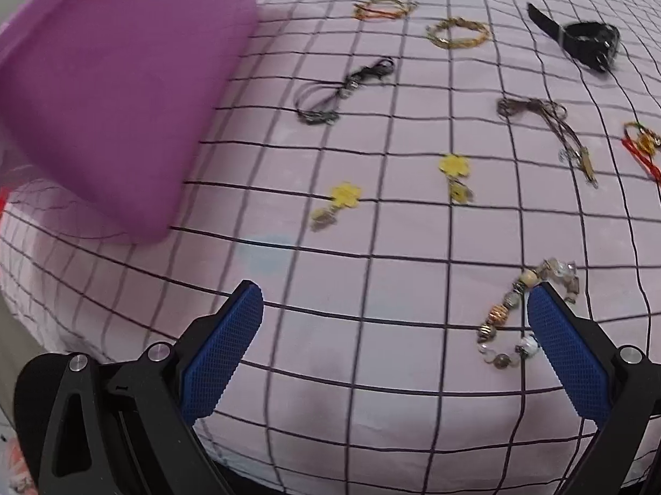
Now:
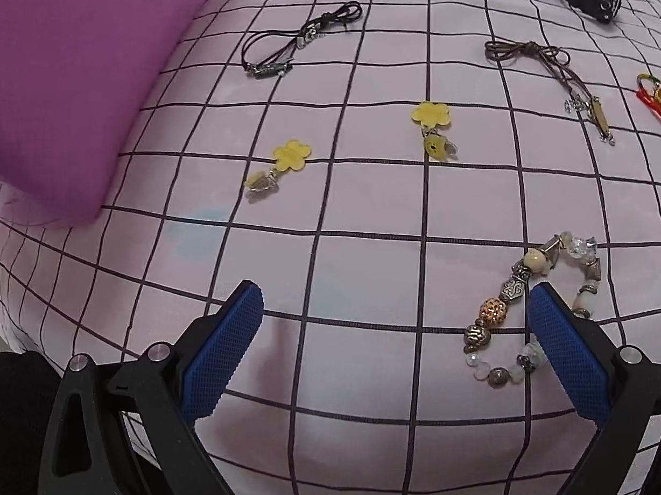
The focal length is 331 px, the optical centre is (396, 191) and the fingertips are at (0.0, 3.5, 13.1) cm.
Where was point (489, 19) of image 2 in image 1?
[501, 75]
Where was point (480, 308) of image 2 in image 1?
[489, 311]
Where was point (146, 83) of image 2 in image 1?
[204, 118]
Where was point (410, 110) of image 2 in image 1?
[438, 162]
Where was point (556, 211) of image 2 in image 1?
[547, 242]
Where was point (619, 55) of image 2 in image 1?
[610, 105]
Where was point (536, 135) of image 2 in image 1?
[535, 182]
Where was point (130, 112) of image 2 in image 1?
[192, 144]
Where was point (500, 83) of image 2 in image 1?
[508, 137]
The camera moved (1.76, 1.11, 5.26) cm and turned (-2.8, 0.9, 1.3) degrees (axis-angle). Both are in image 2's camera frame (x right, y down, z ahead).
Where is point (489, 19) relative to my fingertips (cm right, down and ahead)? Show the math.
Same point in image 1: (501, 75)
Lens distortion: too large to triangulate
Depth by eye ≈ 22.6 cm
Right of the camera ≈ 7.3 cm
Down from the camera ≈ -13.4 cm
From the fingertips = (right, down, depth) - fingertips = (7.3, -13.4, 22.6) - (0.0, 3.5, 13.1) = (7.3, -16.9, 9.5) cm
Between the fingers? no
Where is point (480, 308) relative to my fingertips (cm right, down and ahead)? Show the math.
Same point in image 1: (489, 311)
Lens distortion: too large to triangulate
Depth by eye ≈ 12.6 cm
Right of the camera ≈ 3.4 cm
Down from the camera ≈ 4.8 cm
From the fingertips = (right, down, depth) - fingertips = (3.4, 4.8, 12.6) - (0.0, 3.5, 13.1) = (3.4, 1.3, -0.5) cm
Between the fingers? maybe
